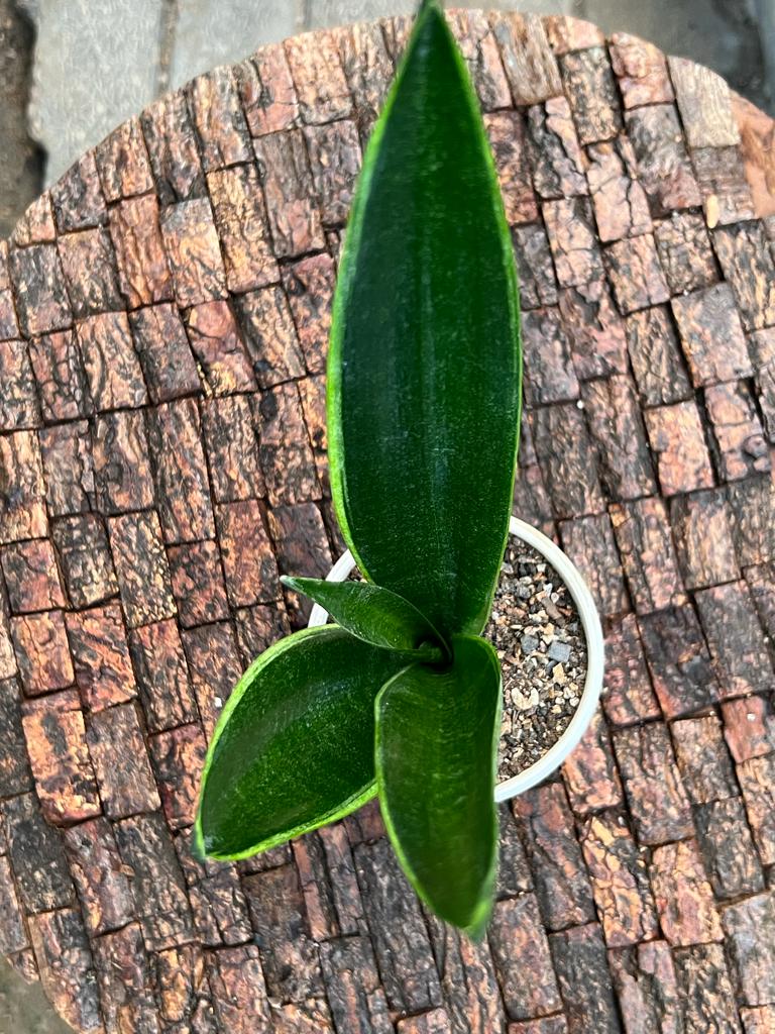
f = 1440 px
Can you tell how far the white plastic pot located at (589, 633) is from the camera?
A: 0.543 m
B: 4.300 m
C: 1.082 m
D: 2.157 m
A
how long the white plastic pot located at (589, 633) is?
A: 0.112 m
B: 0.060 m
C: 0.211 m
A
